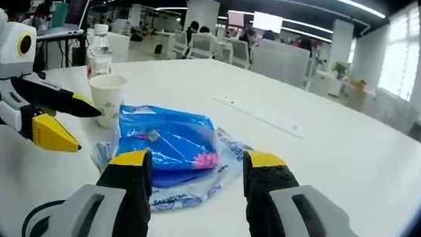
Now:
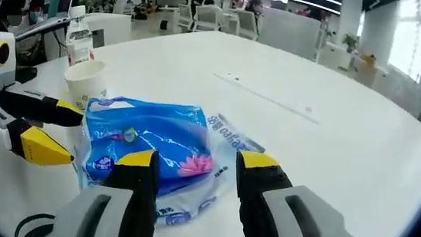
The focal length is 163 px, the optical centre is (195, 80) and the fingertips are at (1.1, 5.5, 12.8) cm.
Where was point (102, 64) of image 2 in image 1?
[123, 79]
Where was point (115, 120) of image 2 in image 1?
[141, 123]
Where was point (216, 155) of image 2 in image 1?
[221, 154]
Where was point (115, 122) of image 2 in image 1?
[141, 124]
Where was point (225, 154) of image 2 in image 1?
[228, 155]
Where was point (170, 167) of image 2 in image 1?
[184, 161]
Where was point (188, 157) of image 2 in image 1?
[199, 154]
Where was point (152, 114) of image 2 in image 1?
[173, 120]
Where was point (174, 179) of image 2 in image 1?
[187, 170]
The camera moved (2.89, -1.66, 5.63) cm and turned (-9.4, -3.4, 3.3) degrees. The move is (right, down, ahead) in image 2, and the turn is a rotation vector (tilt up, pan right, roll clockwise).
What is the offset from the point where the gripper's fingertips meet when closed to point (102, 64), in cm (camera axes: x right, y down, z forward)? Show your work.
Match in image 1: (123, 79)
Lens distortion: too large to triangulate
Depth by eye ≈ 22.5 cm
Right of the camera ≈ -14.7 cm
Down from the camera ≈ -2.5 cm
Offset = (right, down, depth) − fingertips = (-14.7, -2.5, 22.5) − (1.1, 5.5, 12.8) = (-15.8, -8.0, 9.7) cm
Would the fingertips close on that exact spot? no
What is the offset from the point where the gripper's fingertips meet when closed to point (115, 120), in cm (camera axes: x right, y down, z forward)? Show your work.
Match in image 1: (141, 123)
Lens distortion: too large to triangulate
Depth by eye ≈ 14.9 cm
Right of the camera ≈ -8.2 cm
Down from the camera ≈ 4.1 cm
Offset = (right, down, depth) − fingertips = (-8.2, 4.1, 14.9) − (1.1, 5.5, 12.8) = (-9.3, -1.4, 2.1) cm
Would the fingertips close on that exact spot? no
